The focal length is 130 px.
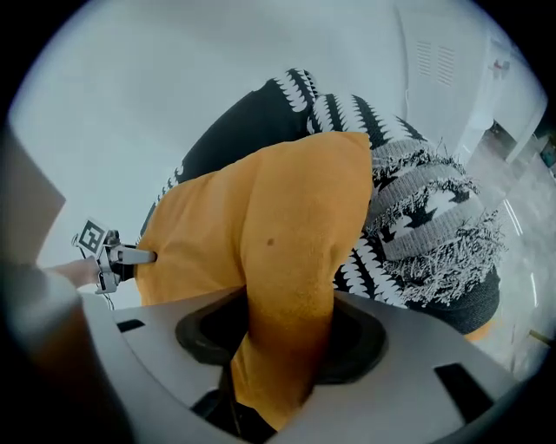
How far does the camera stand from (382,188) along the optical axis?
0.540ft

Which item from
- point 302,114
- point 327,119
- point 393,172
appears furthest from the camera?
point 302,114

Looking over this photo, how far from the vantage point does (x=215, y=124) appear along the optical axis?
13.70 inches

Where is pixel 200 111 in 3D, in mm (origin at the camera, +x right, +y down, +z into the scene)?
(-256, -357, 308)

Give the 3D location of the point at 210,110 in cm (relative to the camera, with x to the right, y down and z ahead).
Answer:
(-22.2, -36.0, 31.7)

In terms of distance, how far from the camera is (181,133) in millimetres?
343

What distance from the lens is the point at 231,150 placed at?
1.274 feet

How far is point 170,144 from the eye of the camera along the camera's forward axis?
14.13 inches

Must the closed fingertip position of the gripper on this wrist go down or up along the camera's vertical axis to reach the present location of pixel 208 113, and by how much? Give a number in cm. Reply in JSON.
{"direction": "up", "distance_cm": 40.8}

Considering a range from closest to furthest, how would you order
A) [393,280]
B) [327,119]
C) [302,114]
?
[393,280]
[327,119]
[302,114]

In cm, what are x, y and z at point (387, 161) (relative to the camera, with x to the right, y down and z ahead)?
(15.8, -8.9, 15.1)

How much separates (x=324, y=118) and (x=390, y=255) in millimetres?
331

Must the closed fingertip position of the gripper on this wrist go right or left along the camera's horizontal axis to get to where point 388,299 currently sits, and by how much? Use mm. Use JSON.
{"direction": "right", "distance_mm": 226}

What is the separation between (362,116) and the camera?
0.606ft

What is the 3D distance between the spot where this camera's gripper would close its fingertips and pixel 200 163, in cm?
49.1

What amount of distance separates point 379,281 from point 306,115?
46.2cm

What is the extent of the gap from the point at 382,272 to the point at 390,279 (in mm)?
23

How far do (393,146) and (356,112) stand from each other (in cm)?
12.1

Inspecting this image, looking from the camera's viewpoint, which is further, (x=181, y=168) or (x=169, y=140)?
(x=181, y=168)

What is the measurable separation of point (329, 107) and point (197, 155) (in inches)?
17.45

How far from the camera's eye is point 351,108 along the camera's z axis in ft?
0.67

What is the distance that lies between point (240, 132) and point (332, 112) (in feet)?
0.89

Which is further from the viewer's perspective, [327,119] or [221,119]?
[221,119]

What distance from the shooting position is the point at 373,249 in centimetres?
23.1

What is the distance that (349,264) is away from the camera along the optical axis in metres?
0.28

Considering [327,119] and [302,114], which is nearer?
[327,119]

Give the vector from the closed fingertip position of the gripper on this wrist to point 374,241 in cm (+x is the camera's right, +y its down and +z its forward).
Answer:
(20.7, -1.2, 13.3)
